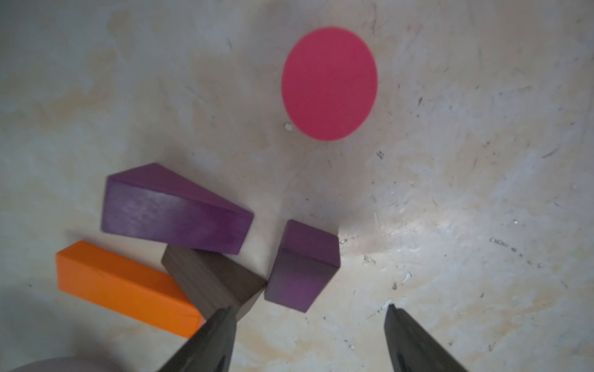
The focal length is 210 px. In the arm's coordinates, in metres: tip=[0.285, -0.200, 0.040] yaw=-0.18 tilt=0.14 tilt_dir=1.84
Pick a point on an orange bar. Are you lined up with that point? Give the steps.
Orange bar: pixel (125, 290)
Spot straight below the gripper: (306, 292)
Gap right in the picture ≈ -0.109 m
Gap up in the picture ≈ -0.011 m
Picture right, in the arm's axes = (cos(yaw), sin(yaw)) = (cos(-0.18), sin(-0.18)) = (0.984, -0.179)
Picture up, in the arm's axes = (-sin(yaw), cos(yaw)) = (0.179, 0.984)
Move = gap right × picture right + gap up × picture up = -0.109 × (0.984, -0.179) + (-0.011) × (0.179, 0.984) = (-0.109, 0.009) m
New position = tip + move = (0.285, -0.200) + (-0.109, 0.009) = (0.176, -0.191) m
Length of the move = √((-0.109)² + 0.009²) = 0.109 m
Lined up (within 0.02 m)? 0.109 ≥ 0.02, so no
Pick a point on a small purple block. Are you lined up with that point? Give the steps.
Small purple block: pixel (303, 265)
Spot straight below the gripper: (306, 292)
Gap right in the picture ≈ -0.001 m
Gap up in the picture ≈ 0.020 m
Picture right, in the arm's axes = (cos(yaw), sin(yaw)) = (cos(-0.18), sin(-0.18)) = (0.984, -0.179)
Picture up, in the arm's axes = (-sin(yaw), cos(yaw)) = (0.179, 0.984)
Move = gap right × picture right + gap up × picture up = -0.001 × (0.984, -0.179) + 0.020 × (0.179, 0.984) = (0.003, 0.020) m
New position = tip + move = (0.285, -0.200) + (0.003, 0.020) = (0.288, -0.180) m
Length of the move = √(0.003² + 0.020²) = 0.02022 m
Lined up (within 0.02 m)? 0.02022 ≥ 0.02, so no
